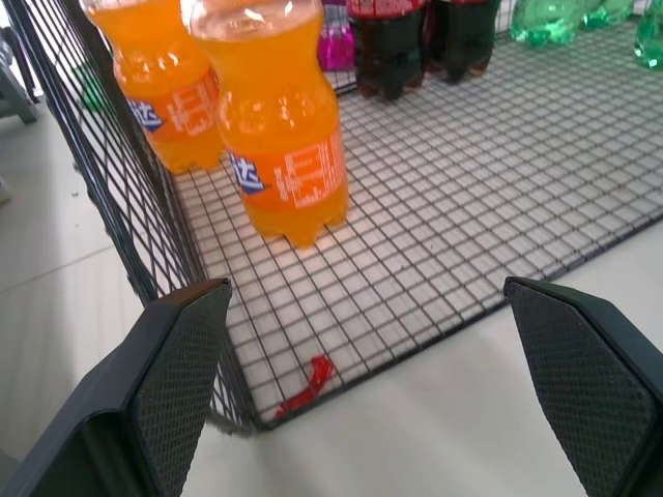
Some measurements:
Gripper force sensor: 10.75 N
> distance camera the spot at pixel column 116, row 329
Estimated at 0.219 m.
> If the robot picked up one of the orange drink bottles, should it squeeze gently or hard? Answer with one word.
Gently
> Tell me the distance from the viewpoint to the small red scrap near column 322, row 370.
The small red scrap near column 322, row 370 sits about 0.186 m away.
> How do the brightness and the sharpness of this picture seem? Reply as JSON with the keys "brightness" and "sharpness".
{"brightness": "bright", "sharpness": "slightly soft"}
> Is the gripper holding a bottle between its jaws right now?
No, its jaws are empty.
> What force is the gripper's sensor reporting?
The gripper's force sensor reports 10.75 N.
